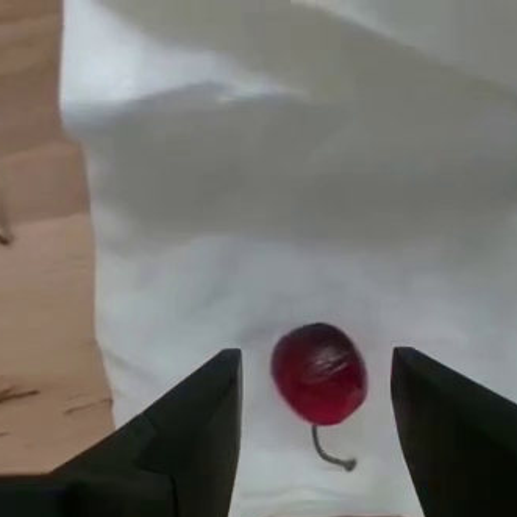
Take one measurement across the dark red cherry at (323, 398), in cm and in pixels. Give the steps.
True size: about 1.9 cm
Opposite edges: (299, 413), (366, 373)
Size in pixels = sqrt((366 - 299)^2 + (413 - 373)^2) = 78 px
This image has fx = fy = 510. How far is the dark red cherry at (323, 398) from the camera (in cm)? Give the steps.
Distance from the camera = focal length * true size / size in pixels = 510 * 1.9 / 78 = 12.4 cm
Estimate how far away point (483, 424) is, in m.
0.069
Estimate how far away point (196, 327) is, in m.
0.130
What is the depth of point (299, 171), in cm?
11.0
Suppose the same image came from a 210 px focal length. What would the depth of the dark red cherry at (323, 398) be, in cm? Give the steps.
Distance from the camera = focal length * true size / size in pixels = 210 * 1.9 / 78 = 5.1 cm
